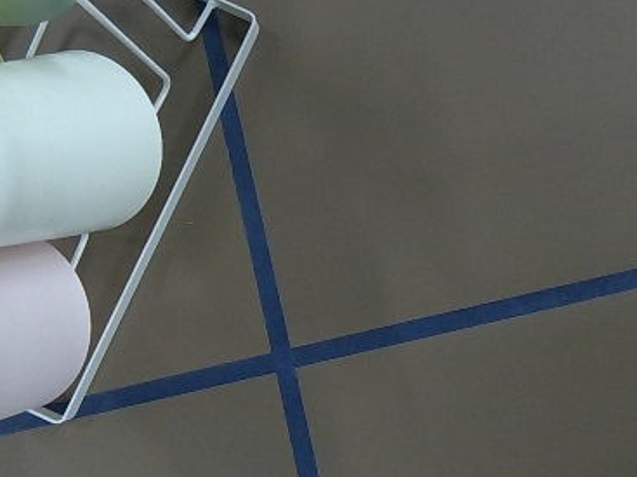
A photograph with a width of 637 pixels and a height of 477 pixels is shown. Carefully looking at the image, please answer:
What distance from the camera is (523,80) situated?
415mm

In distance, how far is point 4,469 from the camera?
412mm

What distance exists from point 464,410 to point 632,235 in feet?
0.401

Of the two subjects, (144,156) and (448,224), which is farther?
(448,224)

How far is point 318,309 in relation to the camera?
411 mm

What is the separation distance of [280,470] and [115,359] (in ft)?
0.330

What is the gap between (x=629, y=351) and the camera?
39.9 cm

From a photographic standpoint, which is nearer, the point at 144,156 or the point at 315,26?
the point at 144,156

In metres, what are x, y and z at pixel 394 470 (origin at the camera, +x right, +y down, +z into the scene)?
(0.038, 0.115, 0.401)

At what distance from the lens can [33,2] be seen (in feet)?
0.995

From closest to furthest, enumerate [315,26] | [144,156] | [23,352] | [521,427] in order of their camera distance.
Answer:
1. [23,352]
2. [144,156]
3. [521,427]
4. [315,26]

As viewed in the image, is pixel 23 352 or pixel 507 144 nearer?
pixel 23 352

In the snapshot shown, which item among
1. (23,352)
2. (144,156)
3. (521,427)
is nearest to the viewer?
(23,352)

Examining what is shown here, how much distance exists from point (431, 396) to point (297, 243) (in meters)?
0.102

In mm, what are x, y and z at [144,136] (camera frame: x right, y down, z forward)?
(-69, -41, 320)

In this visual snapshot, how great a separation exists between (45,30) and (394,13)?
0.187 metres

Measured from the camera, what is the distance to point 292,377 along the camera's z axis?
0.408 m

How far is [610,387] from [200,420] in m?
0.204

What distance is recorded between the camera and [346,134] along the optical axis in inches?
16.47

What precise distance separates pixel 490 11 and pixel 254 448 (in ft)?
0.838

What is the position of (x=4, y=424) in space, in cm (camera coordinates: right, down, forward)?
(-15.9, 9.4, 41.5)

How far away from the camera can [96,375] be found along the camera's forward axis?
0.414 meters

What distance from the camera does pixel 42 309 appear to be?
306 millimetres
